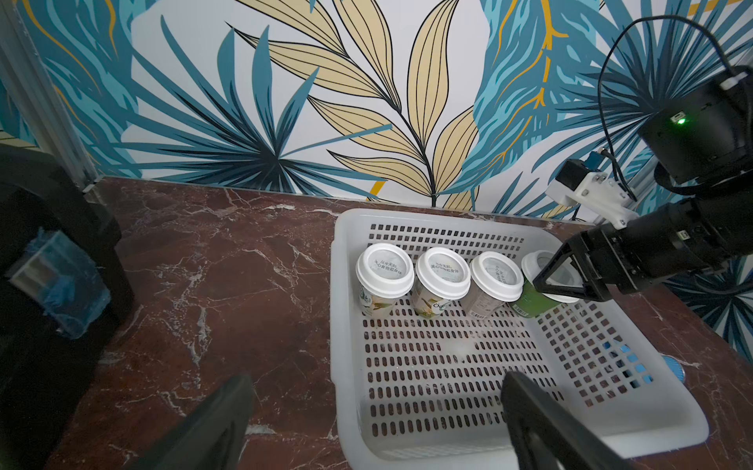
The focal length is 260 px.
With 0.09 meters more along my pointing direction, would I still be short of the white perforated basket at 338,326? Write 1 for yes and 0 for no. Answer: 1
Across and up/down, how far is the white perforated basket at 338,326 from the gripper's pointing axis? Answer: 0.032 meters to the left; 0.081 meters down
